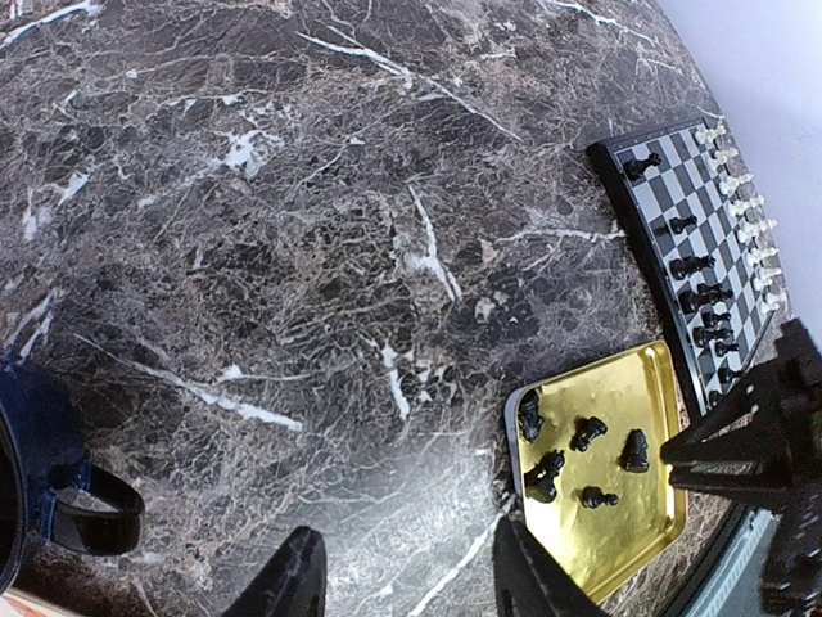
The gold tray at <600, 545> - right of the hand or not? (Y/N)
Y
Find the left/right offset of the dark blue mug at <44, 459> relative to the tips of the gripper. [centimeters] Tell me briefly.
Looks like 11.4 cm to the left.
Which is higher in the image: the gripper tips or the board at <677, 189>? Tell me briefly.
In the image, the board at <677, 189> appears higher than the gripper tips.
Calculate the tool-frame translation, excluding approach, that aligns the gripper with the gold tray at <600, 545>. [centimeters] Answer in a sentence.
The alignment correction needed for the gold tray at <600, 545> in the gripper frame is 14.2 cm to the right and 17.7 cm down.
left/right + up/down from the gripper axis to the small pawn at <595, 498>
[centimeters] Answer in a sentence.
The gripper should go 12.8 cm to the right and 13.4 cm down.
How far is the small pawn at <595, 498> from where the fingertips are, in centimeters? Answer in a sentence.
I estimate 22.3 cm.
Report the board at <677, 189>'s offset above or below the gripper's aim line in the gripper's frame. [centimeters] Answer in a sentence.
In gripper coordinates, the vertical correction needed to align with the board at <677, 189> is 4.8 cm up.
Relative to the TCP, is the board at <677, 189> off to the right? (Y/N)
Y
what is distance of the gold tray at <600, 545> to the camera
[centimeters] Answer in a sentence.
It's roughly 26.6 cm from the lens.
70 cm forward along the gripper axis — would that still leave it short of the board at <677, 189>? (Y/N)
N
